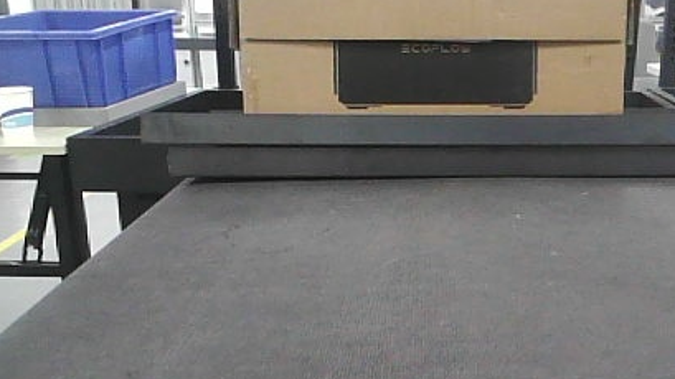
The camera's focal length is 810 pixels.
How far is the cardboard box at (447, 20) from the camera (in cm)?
95.3
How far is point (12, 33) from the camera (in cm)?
147.1
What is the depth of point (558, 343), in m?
0.550
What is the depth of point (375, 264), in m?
0.699
